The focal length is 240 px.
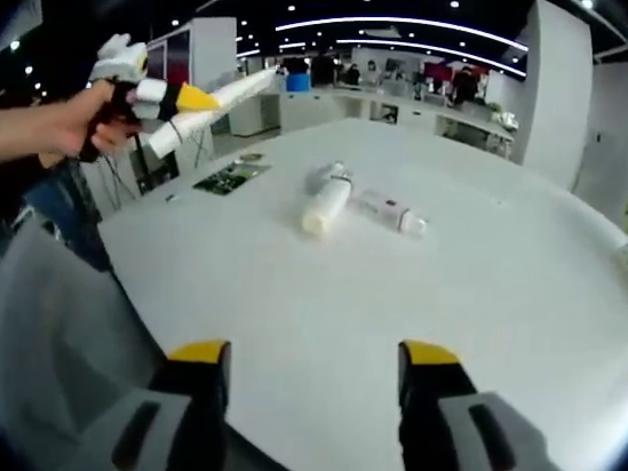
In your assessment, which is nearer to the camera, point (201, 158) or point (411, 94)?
point (201, 158)

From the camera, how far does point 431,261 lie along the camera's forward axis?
0.30 meters

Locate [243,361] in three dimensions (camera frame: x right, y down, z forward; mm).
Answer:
(-65, 116, 192)

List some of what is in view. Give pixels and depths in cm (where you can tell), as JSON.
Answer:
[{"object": "clear bottle", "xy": [389, 213]}, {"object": "white bottle", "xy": [326, 207], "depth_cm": 33.5}, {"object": "packet", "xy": [231, 175], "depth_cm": 51.8}, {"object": "tube", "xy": [225, 93], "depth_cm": 23.3}, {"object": "white table", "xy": [387, 313], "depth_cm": 23.5}]

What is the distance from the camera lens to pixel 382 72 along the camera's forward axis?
4479 mm

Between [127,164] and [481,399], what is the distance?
2004 mm

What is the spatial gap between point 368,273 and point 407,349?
0.608 feet

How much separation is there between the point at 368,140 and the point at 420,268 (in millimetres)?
603

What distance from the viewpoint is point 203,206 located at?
0.41 m

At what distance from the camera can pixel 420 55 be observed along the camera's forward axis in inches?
153.37

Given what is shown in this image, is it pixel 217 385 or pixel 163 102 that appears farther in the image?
pixel 163 102

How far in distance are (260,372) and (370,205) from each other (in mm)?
292

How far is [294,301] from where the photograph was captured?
25.0 cm

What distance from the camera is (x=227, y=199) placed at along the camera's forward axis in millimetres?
431

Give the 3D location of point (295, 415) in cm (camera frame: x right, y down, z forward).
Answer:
(-1.4, 14.6, 15.4)

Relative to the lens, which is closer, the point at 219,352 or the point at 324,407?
the point at 219,352

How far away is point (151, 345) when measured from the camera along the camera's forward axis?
0.19m

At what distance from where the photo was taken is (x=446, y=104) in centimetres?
301.4
